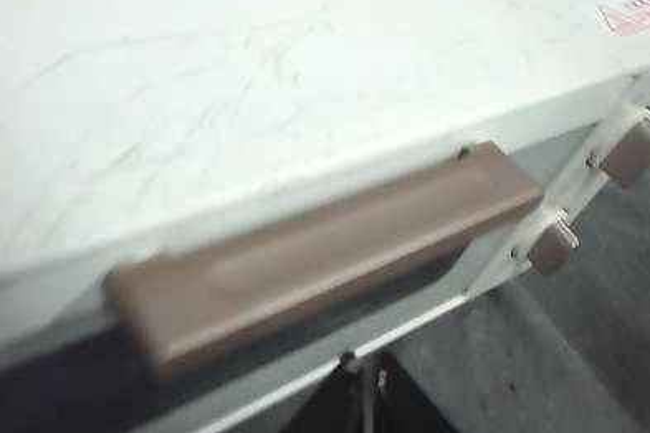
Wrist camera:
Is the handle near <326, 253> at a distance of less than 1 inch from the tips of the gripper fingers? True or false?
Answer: False.
